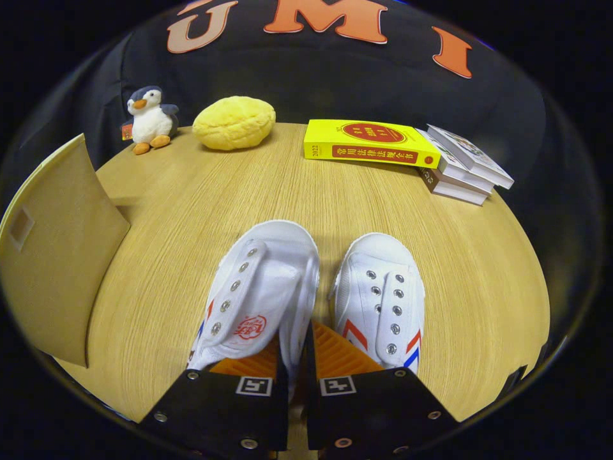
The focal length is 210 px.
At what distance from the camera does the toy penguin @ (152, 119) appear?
33.7cm

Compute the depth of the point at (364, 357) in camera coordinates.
9.2cm

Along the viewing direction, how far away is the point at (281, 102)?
52.4cm

